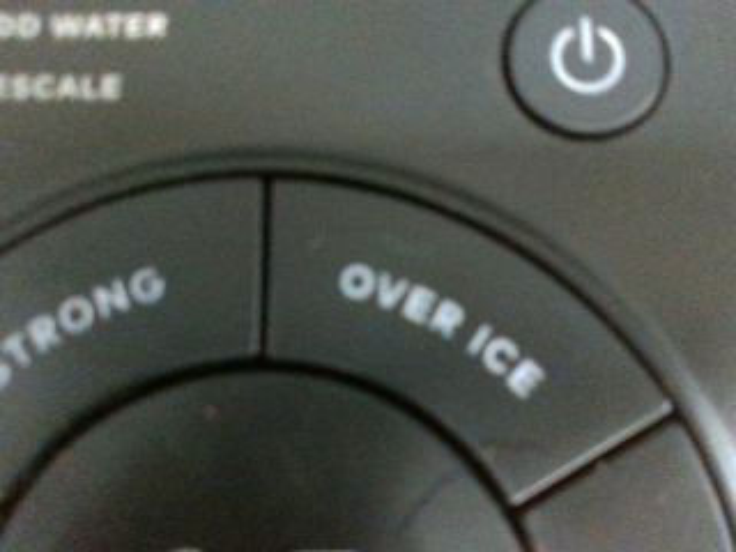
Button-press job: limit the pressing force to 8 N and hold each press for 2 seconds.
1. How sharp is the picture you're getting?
Blurry and grainy
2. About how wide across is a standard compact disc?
A standard compact disc is about 12 centimetres across.
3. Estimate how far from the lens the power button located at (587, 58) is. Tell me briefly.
About 53 mm from the camera.
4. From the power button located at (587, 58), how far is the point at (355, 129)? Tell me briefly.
Straight line: 18 mm.
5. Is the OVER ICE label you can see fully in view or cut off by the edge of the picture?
The OVER ICE label is fully in view.
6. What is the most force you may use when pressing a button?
You may press with up to 8 N.
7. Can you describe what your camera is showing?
It's a close-up of a dark appliance control panel with a round power button at the upper right and a ring of labelled buttons, including one marked OVER ICE.
